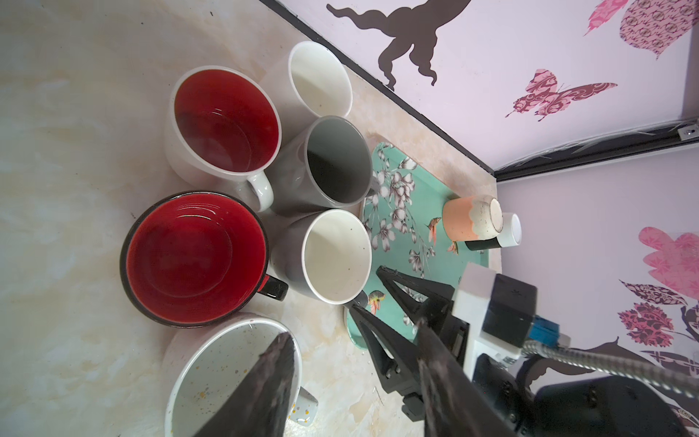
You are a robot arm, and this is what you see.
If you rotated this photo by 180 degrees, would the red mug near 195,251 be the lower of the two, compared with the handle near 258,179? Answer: no
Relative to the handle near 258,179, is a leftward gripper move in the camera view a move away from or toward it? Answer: toward
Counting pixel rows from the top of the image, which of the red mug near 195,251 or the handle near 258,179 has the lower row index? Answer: the handle
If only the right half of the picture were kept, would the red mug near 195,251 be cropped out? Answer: yes
